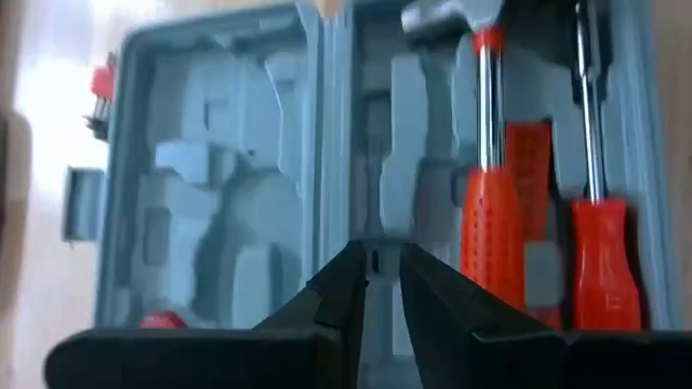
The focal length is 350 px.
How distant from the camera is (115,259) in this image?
0.186 metres

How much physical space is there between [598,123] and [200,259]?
0.635ft

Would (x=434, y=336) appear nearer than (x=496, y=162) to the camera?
Yes

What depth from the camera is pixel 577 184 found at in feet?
0.449

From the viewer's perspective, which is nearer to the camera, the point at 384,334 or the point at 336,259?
the point at 336,259

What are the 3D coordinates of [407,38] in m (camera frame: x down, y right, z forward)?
(-0.075, 0.027, 0.164)

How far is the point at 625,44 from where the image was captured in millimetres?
135

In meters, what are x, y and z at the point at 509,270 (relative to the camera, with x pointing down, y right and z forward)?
(0.027, 0.059, 0.128)

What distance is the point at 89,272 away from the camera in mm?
219

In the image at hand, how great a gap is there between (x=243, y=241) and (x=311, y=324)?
133 mm

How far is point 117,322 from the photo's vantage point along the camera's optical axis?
179mm

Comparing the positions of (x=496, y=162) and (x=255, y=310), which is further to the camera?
(x=255, y=310)

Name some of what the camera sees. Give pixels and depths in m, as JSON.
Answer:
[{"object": "red-handled screwdriver", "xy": [602, 233], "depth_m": 0.129}, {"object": "red-handled hammer", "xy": [489, 205], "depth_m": 0.133}]

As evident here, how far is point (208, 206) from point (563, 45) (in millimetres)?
189

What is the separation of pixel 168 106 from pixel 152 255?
0.087m

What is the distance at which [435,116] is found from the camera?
0.158 metres

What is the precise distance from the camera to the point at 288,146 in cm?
17.4

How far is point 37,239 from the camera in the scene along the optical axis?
0.234 metres
